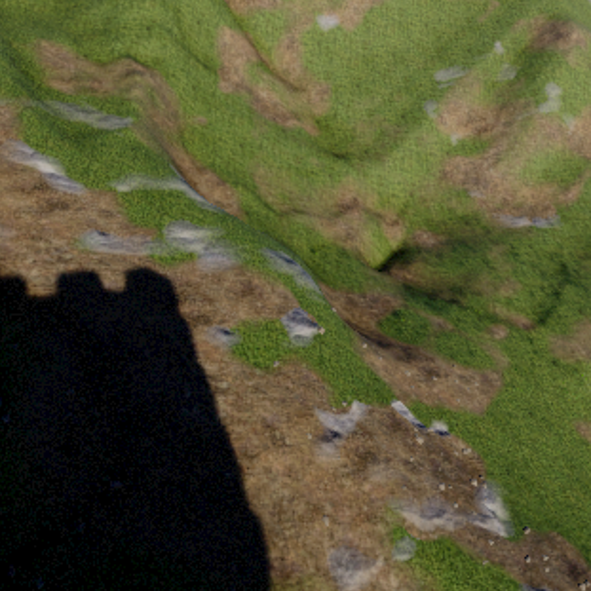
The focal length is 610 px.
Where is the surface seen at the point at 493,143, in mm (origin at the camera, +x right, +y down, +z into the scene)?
(16314, -12544, 47125)

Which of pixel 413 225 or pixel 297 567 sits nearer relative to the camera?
pixel 297 567

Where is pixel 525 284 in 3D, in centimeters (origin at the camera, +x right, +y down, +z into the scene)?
(1509, -84, 3828)

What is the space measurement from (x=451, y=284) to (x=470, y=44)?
26.3 metres

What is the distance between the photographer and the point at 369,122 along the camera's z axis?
47.5 metres

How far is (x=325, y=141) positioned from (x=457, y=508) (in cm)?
3065

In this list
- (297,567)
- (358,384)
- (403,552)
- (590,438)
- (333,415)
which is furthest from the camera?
(590,438)

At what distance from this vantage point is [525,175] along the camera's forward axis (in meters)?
46.0

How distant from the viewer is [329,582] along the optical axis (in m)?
19.2

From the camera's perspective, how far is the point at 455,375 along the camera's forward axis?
1212 inches

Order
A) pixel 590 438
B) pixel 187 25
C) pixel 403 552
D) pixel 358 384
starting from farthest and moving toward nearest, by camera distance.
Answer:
1. pixel 187 25
2. pixel 590 438
3. pixel 358 384
4. pixel 403 552

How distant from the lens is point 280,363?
80.9 ft

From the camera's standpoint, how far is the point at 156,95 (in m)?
37.3

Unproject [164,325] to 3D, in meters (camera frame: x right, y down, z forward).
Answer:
(-4.82, 0.98, 24.30)

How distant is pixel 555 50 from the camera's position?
4987 cm

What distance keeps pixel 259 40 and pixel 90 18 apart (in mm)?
13233

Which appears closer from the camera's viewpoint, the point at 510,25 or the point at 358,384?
the point at 358,384

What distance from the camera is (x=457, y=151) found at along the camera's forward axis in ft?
154

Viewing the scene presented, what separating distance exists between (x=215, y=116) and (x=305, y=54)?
13155 mm

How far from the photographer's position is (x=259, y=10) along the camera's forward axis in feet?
159

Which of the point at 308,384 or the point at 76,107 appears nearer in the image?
the point at 308,384

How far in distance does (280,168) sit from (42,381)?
25.1 meters

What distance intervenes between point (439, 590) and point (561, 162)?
37.6 meters
